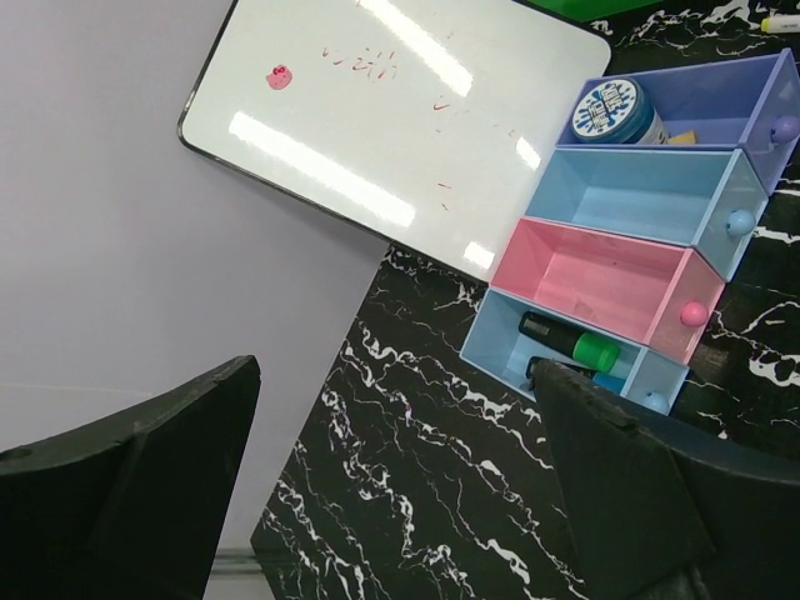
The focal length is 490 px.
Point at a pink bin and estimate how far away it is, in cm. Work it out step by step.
Location: (648, 293)
Edges: (513, 235), (709, 315)
Size in pixels = √((709 - 513)² + (315 - 235)²) = 212 px
Actual size ≈ 18.1 cm
Depth = focal length · actual size / size in pixels = 490 · 18.1 / 212 = 41.8 cm
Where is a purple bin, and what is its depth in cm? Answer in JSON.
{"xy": [740, 103], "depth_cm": 39.6}
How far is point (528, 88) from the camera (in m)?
0.521
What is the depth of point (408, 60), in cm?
53.4
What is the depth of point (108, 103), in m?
0.516
